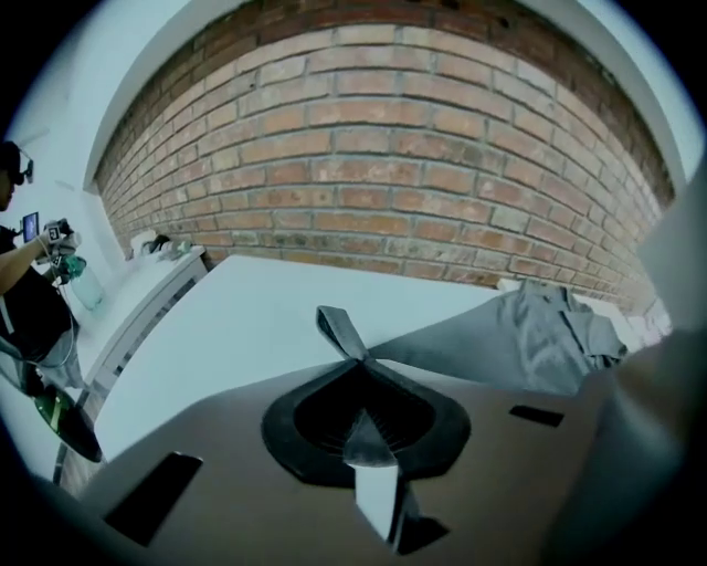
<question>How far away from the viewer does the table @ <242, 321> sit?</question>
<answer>28.0 cm</answer>
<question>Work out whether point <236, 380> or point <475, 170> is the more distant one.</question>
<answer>point <475, 170></answer>
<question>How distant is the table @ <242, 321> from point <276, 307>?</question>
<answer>7.2 cm</answer>
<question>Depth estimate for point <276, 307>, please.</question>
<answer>31.0 cm</answer>
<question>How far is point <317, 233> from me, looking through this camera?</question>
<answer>42.4 cm</answer>
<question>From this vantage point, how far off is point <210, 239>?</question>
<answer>48.2 cm</answer>
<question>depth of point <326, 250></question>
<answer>45.2 cm</answer>
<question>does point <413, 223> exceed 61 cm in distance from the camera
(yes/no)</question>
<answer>no</answer>
